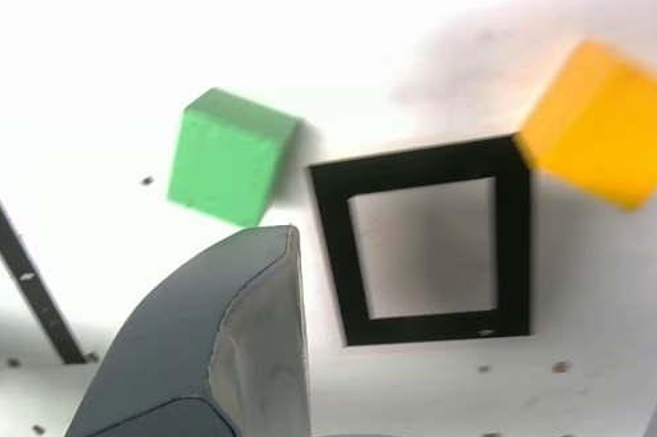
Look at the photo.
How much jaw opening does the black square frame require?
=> 9.4 cm.
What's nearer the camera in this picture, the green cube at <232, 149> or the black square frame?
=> The green cube.
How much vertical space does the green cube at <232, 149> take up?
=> 4.0 cm.
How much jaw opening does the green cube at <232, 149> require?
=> 4.0 cm.
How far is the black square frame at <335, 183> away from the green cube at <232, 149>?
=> 6.0 cm.
